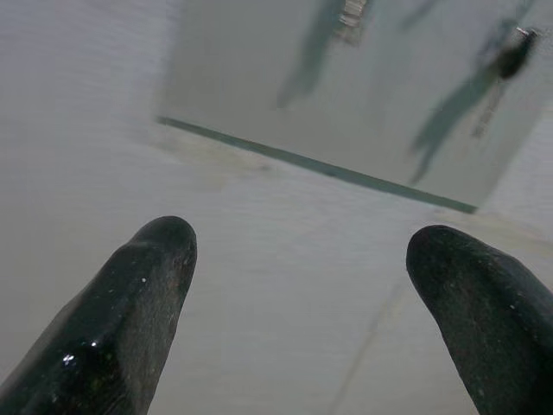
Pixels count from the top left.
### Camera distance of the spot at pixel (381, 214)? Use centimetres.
33.7 cm from the camera.

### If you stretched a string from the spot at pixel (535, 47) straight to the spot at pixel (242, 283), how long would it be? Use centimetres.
Around 32.0 cm, point to point.

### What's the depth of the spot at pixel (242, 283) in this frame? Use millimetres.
It's 360 mm away.

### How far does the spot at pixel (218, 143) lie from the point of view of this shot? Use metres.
Looks like 0.287 m.

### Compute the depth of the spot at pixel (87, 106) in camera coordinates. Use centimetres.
Roughly 26.5 cm.

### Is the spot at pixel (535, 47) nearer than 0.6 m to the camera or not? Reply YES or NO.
YES

